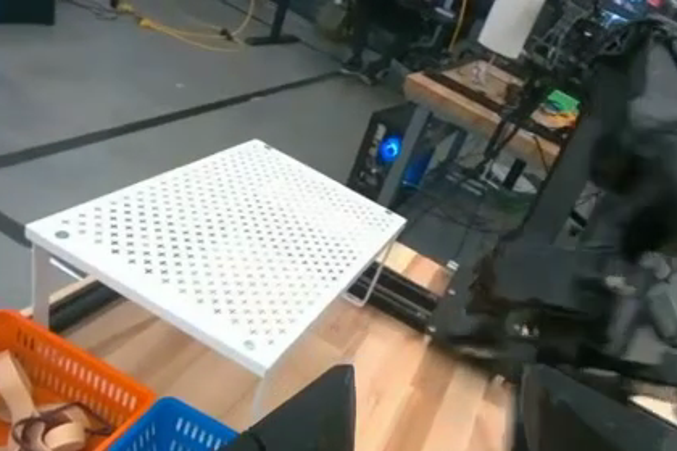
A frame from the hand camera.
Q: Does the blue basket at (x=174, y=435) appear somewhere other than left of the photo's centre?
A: No.
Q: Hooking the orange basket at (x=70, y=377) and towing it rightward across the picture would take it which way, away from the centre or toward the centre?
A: Toward the centre.
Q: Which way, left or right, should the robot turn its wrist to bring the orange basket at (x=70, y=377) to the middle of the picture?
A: Left.
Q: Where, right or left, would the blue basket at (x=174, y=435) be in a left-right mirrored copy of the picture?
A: Right.
